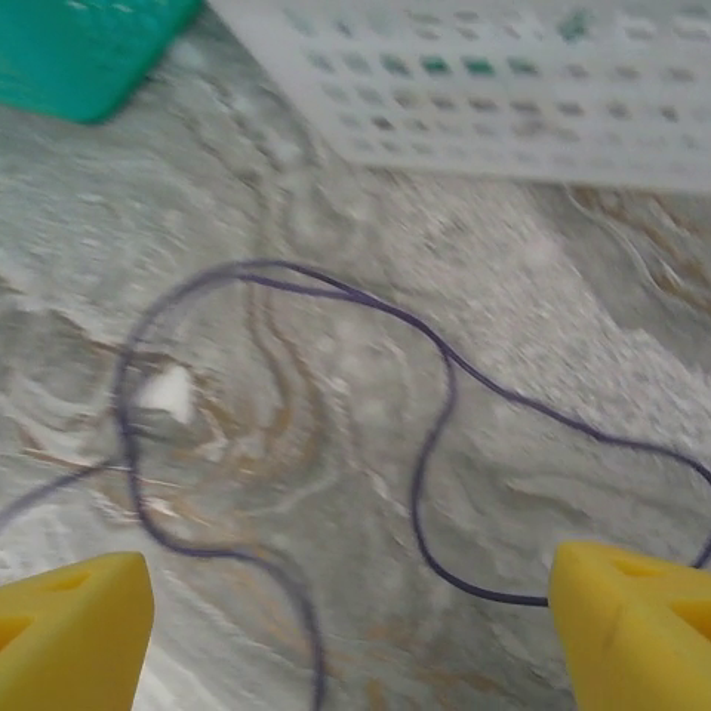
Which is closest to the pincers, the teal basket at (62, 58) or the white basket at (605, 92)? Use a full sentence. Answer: Of the teal basket at (62, 58) and the white basket at (605, 92), the one the claw is nearest to is the white basket.
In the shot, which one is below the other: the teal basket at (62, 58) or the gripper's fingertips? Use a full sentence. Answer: In the shot, the gripper's fingertips are below the teal basket at (62, 58).
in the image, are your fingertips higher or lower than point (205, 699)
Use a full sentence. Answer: In the image, the fingertips appear higher than point (205, 699).
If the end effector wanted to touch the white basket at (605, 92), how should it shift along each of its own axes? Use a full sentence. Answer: Using the gripper's own axes, the move from the fingertips to the white basket at (605, 92) is 60 mm to the right, 70 mm up and 76 mm forward.
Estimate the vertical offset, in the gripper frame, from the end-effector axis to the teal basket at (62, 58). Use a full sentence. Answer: The up/down move of the end effector in its own frame that lines it up with the teal basket at (62, 58) is 82 mm up.
